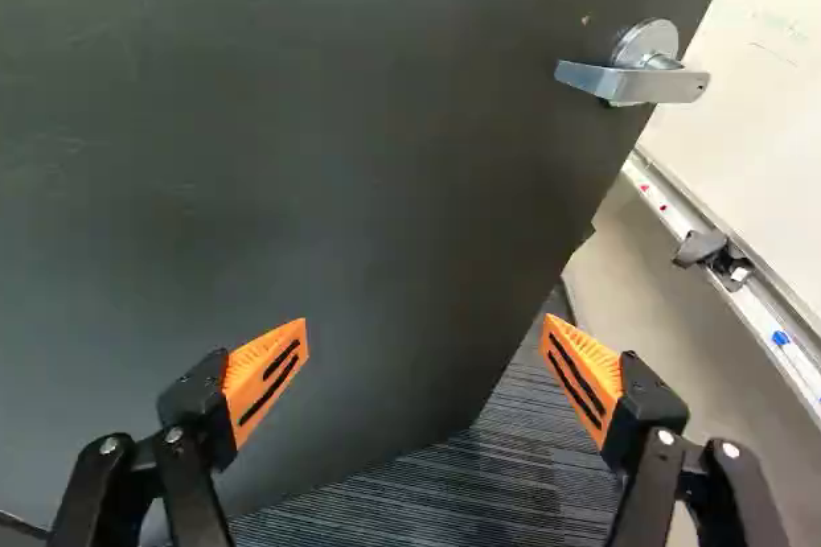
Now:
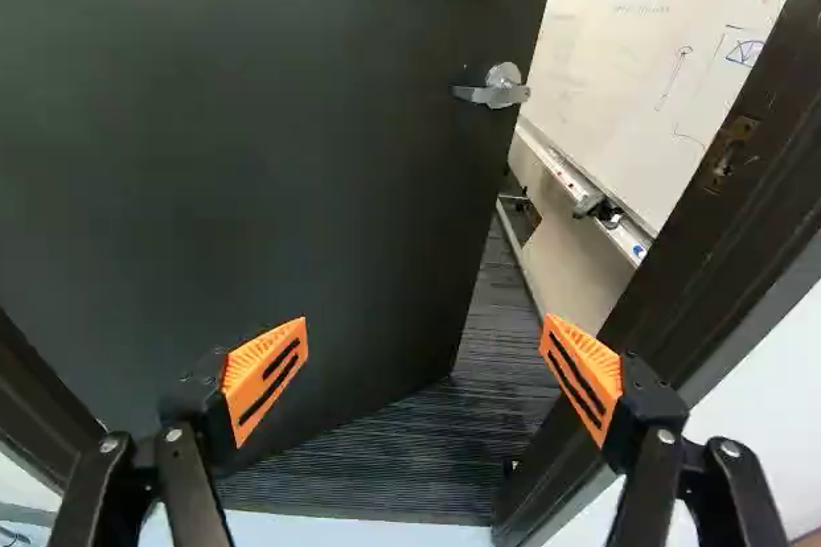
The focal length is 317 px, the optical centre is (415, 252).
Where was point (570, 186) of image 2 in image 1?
[668, 215]
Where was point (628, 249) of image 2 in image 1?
[764, 331]
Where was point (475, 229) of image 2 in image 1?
[536, 280]
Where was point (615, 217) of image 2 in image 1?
[738, 272]
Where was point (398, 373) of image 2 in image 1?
[407, 431]
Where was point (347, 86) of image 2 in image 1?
[340, 50]
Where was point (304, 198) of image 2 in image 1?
[261, 256]
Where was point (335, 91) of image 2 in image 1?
[313, 60]
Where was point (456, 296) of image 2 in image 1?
[493, 355]
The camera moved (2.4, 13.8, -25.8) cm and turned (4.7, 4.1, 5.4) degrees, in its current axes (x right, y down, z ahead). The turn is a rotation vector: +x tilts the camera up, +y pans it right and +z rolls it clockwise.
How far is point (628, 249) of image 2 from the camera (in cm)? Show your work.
In image 1: (764, 331)
Lens distortion: too large to triangulate
Depth by eye: about 81.0 cm
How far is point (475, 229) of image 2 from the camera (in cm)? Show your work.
In image 1: (536, 280)
Lens distortion: small
Corrected for the turn = (536, 280) rotated by (-4.7, -4.1, -5.4) degrees = (515, 295)
Shift in y = 295 - 229 = 66 px
Pixels from centre = 295 - 252 = 43 px
Depth = (focal length * move down - pixels from centre * move ahead) / shift = (317 * 13.8 - 43 * (-25.8)) / 66 = (4374.6 - (-1109.4)) / 66 = 5484 / 66 = 83.1 cm
